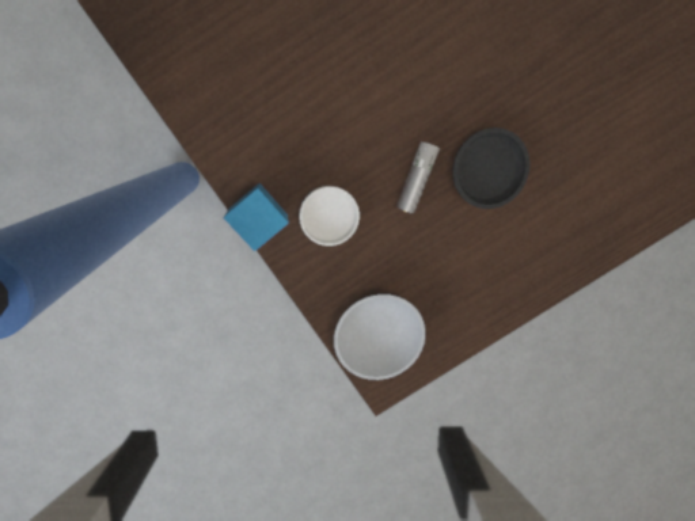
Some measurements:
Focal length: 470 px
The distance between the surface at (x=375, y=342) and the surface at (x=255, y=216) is 19 cm.
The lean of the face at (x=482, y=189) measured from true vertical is 90°.
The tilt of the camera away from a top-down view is 18°.
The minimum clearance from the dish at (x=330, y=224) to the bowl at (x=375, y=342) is 6 cm.
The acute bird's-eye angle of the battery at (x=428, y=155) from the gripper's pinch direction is 70°.
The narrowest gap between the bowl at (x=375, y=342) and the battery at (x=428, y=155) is 8 cm.
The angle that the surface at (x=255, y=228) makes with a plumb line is 90°.
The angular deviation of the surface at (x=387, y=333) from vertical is 89°.
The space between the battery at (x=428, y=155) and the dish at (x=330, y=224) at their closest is 4 cm.
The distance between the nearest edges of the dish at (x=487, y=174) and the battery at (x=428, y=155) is 2 cm.
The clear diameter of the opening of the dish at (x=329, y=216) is 5 cm.
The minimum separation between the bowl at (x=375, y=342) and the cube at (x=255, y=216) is 10 cm.
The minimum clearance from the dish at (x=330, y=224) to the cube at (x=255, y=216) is 1 cm.
